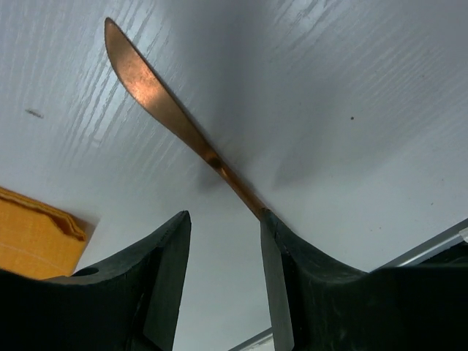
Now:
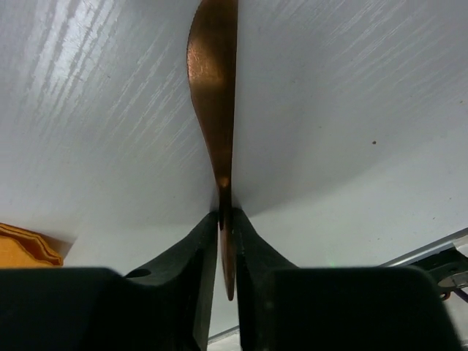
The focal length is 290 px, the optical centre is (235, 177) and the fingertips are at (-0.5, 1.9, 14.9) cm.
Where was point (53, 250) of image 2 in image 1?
[79, 228]
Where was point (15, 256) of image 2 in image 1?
[48, 232]
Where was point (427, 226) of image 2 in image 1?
[427, 217]
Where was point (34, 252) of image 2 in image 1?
[64, 228]
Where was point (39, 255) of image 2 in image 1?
[67, 231]
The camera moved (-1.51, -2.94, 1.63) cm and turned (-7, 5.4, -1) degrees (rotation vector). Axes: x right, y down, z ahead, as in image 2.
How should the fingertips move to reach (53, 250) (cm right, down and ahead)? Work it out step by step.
Same point in image 1: (79, 228)
Lens distortion: small
With the camera's turn undone = (79, 228) rotated by (7, -5.4, 1) degrees = (44, 191)
Disparity in y = 191 - 250 = -59 px
Pixels from centre = 191 - 177 = 14 px
Depth = (focal length * move down - pixels from centre * move ahead) / disparity = (290 * (-2.94) - 14 * 1.63) / (-59) = (-852.6 - 22.82) / (-59) = -875.42 / (-59) = 14.8 cm
Right of the camera = (x - centre x) * depth / focal length = (53 - 235) * 14.8 / 290 = -9.3 cm
Down from the camera = (y - centre y) * depth / focal length = (250 - 177) * 14.8 / 290 = 3.7 cm
From the fingertips = (right, down, depth) - fingertips = (-9.3, 3.7, 14.8) - (-0.5, 1.9, 14.9) = (-8.8, 1.8, -0.1) cm
Is that point where the fingertips would close? no
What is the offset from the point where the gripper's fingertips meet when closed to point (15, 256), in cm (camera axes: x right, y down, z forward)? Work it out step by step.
Same point in image 1: (48, 232)
Lens distortion: small
With the camera's turn undone = (48, 232) rotated by (7, -5.4, 1) degrees = (9, 195)
Disparity in y = 195 - 256 = -61 px
Pixels from centre = 195 - 177 = 18 px
Depth = (focal length * move down - pixels from centre * move ahead) / disparity = (290 * (-2.94) - 18 * 1.63) / (-61) = (-852.6 - 29.34) / (-61) = -881.94 / (-61) = 14.5 cm
Right of the camera ~ -11.2 cm
Down from the camera ~ 4.0 cm
From the fingertips = (right, down, depth) - fingertips = (-11.2, 4.0, 14.5) - (-0.5, 1.9, 14.9) = (-10.7, 2.1, -0.4) cm
Is that point where the fingertips would close? no
